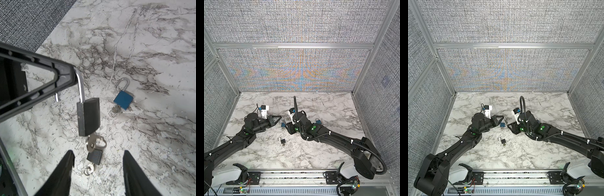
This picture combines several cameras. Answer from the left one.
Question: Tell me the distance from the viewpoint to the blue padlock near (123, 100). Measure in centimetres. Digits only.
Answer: 26.9

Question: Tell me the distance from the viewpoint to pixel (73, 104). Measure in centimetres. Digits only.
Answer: 33.3

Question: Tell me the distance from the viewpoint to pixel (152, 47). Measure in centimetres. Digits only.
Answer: 30.5

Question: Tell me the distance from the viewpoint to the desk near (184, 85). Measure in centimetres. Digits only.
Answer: 24.6

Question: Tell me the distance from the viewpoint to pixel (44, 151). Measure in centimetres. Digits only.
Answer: 31.2

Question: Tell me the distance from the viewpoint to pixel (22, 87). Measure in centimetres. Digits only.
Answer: 11.5

